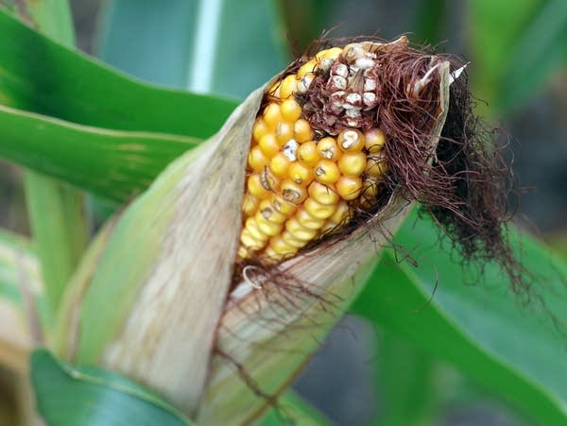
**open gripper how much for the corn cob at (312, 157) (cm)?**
4.4 centimeters.

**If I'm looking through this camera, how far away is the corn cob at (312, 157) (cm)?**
35.1 centimeters.

